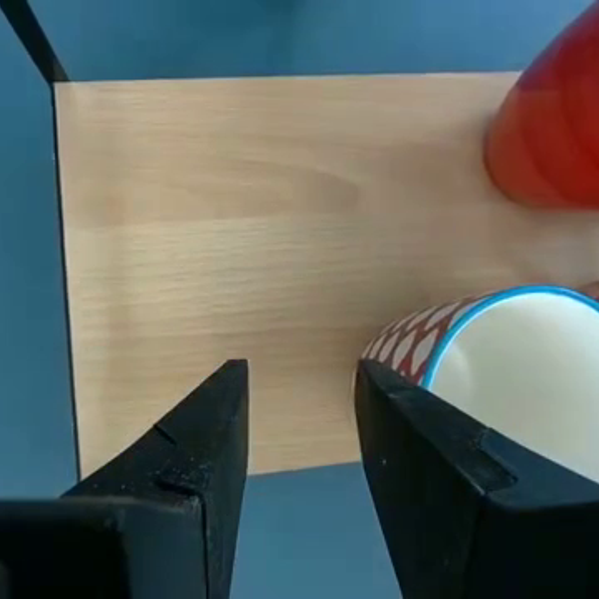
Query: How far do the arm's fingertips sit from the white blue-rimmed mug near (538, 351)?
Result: 11 cm away.
